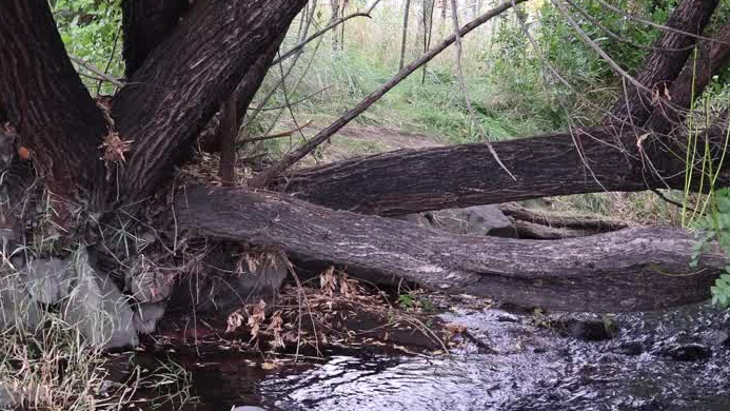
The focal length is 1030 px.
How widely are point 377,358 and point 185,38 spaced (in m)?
1.89

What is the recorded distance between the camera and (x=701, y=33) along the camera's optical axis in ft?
17.0

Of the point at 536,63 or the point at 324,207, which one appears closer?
the point at 324,207

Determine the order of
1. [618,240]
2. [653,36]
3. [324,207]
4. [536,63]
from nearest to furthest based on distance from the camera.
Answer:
[618,240], [324,207], [653,36], [536,63]

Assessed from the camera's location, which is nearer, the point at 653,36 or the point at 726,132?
the point at 726,132

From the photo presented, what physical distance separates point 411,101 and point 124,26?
5030 mm

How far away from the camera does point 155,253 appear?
5043 millimetres

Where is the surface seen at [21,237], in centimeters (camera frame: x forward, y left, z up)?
(475, 156, -15)

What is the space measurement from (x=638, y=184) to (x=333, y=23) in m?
1.77

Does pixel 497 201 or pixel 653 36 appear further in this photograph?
pixel 653 36

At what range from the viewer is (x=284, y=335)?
5390 millimetres

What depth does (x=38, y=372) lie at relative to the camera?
439 centimetres

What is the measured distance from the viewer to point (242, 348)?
17.3ft

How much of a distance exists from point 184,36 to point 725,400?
2.96 meters

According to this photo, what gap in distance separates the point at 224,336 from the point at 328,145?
237 cm

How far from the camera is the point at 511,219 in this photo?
7.03 m

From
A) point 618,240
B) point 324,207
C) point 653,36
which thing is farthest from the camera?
point 653,36

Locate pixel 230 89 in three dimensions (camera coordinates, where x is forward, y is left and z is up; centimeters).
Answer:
(453, 59, 51)

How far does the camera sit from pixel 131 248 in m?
4.98

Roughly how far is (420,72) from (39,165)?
6.40 meters

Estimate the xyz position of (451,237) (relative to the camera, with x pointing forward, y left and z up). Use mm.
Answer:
(4668, -394, -146)

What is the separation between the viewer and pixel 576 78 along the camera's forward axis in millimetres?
8376

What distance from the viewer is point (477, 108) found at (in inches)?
372
